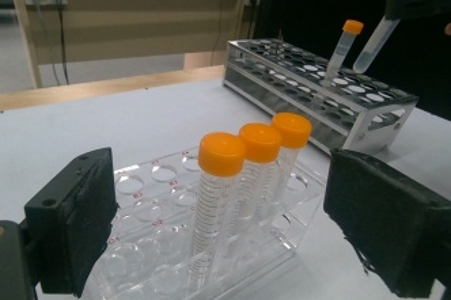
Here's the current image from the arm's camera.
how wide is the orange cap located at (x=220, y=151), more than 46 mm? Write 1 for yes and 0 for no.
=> 0
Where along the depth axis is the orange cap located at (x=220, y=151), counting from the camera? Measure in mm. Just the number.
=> 126
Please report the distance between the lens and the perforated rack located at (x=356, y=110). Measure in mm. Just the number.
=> 302
